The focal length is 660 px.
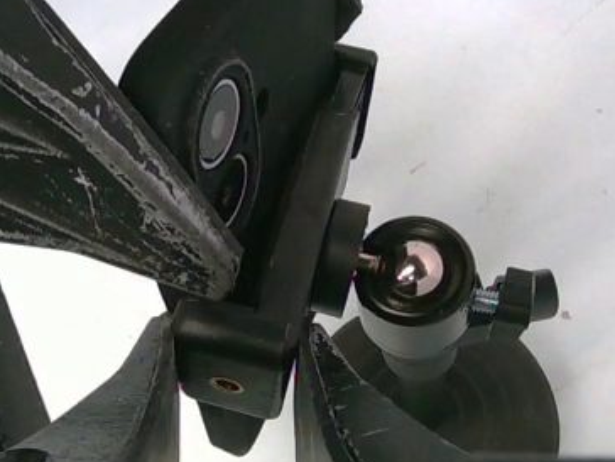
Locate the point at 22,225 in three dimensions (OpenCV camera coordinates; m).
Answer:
(-0.050, -0.001, 0.112)

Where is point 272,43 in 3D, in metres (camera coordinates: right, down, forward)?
(-0.007, -0.037, 0.131)

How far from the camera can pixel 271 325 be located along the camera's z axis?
0.423 ft

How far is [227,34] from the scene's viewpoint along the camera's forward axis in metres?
0.11

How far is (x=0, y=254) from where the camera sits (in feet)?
1.27

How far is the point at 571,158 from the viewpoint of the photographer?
1.153 feet

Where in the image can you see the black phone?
[237,105]

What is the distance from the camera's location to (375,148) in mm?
373

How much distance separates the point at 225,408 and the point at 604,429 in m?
0.21

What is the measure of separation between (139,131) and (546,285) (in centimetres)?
12.1

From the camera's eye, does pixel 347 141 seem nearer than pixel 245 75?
No

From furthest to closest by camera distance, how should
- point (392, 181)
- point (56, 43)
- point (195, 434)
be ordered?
1. point (392, 181)
2. point (195, 434)
3. point (56, 43)

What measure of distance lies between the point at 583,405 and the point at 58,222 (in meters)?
0.26

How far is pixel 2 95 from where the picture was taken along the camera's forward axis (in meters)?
0.09

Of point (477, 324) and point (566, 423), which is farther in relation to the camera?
point (566, 423)

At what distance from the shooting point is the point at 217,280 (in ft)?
0.39

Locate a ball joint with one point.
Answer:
(409, 273)

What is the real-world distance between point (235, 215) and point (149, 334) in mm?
30

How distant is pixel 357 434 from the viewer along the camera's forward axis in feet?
0.28
